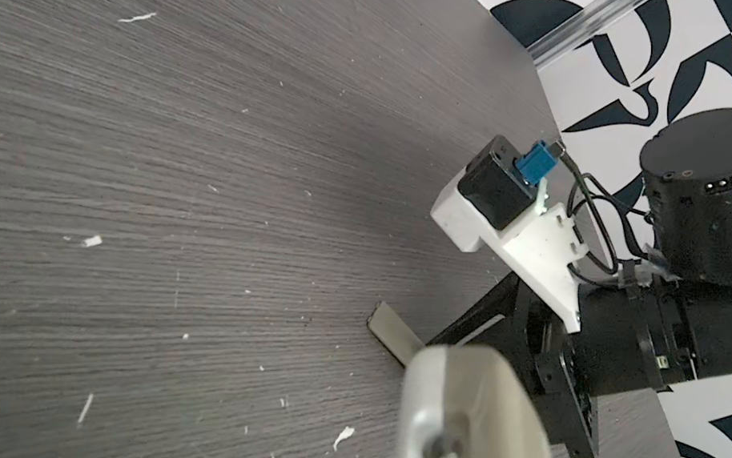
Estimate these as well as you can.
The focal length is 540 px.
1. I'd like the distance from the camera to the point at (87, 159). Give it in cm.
23.9 centimetres or so.
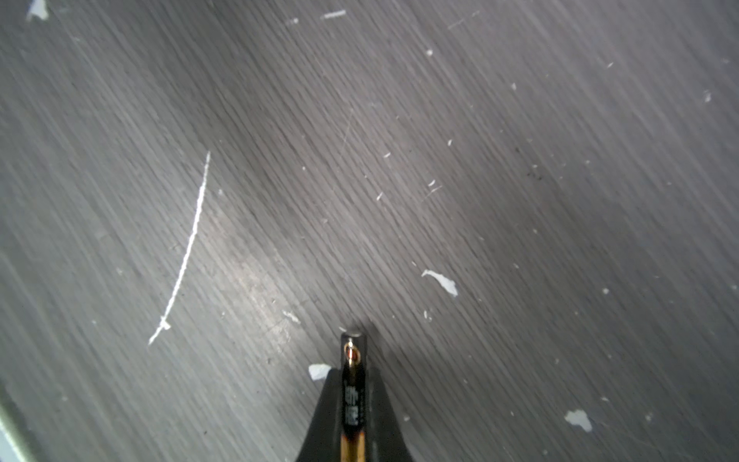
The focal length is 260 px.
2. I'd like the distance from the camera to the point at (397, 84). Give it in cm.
10.7 centimetres or so.
